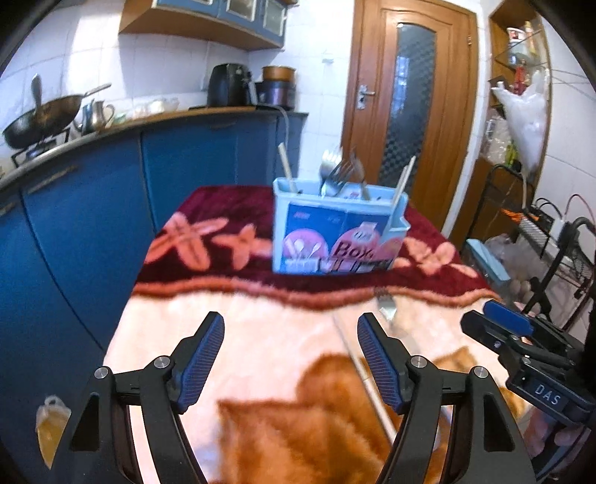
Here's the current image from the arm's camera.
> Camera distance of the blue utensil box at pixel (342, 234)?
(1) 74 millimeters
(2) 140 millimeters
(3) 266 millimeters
(3) 266 millimeters
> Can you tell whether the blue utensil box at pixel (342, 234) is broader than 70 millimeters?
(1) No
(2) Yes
(2) Yes
